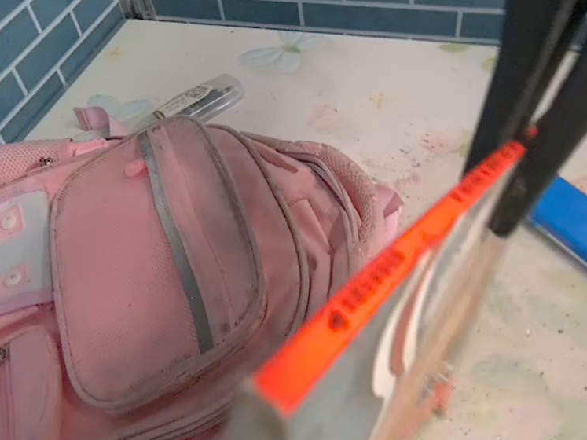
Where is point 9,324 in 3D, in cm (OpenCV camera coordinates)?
(-21.5, 7.4, 40.2)

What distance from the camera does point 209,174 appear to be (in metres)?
0.407

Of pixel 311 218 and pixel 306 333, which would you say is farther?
pixel 311 218

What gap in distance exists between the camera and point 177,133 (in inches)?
17.27

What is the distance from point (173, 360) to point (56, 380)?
8.8cm

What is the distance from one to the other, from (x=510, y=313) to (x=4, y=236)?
42.1 cm

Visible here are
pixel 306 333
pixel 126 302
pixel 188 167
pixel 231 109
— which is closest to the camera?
pixel 306 333

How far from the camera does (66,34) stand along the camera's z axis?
0.719 metres

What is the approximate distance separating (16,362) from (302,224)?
0.739 ft

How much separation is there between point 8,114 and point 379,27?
0.492 m

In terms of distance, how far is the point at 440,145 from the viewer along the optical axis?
1.769ft

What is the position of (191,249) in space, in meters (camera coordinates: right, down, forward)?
(-0.072, 0.021, 0.370)

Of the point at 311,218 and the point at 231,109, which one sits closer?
the point at 311,218

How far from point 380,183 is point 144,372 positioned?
267 mm

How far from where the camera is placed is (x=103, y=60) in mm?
718

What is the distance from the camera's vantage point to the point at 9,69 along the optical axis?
0.636m

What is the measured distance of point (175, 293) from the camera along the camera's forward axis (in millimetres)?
357

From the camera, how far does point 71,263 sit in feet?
1.319

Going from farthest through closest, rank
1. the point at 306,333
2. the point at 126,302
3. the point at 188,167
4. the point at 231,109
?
the point at 231,109, the point at 188,167, the point at 126,302, the point at 306,333

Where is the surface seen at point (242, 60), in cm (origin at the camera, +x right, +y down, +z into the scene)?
(-6.7, -18.8, 68.1)

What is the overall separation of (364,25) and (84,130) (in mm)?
399

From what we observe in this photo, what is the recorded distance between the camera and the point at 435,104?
581 mm

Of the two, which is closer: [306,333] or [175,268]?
[306,333]
